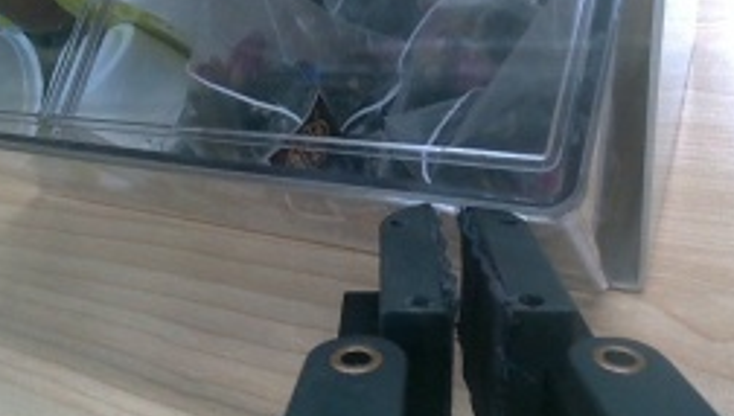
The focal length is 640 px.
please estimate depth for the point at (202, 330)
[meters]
0.208

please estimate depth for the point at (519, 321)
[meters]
0.073

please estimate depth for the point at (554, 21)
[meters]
0.132

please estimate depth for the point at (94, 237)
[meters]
0.261

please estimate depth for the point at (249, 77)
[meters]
0.157

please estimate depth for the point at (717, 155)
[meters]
0.198

